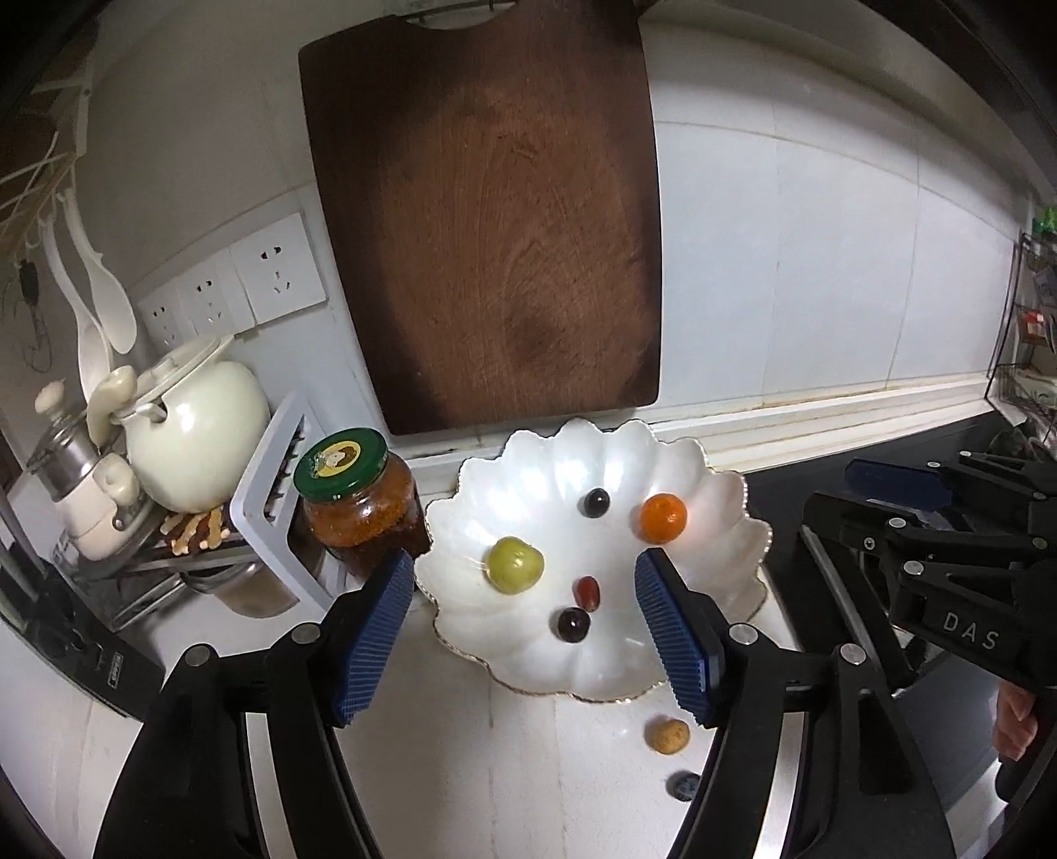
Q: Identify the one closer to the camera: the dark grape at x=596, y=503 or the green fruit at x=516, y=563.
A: Pretty sure it's the green fruit.
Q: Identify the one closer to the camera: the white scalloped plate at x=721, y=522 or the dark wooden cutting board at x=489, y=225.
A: Pretty sure it's the dark wooden cutting board.
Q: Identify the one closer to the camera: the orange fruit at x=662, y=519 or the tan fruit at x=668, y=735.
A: Pretty sure it's the tan fruit.
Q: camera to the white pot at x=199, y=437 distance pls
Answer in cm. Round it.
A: I'd say 25 cm.
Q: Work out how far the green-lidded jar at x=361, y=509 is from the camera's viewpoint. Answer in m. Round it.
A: Roughly 0.29 m from the viewpoint.
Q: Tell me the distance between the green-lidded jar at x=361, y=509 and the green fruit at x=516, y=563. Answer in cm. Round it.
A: My estimate is 13 cm.
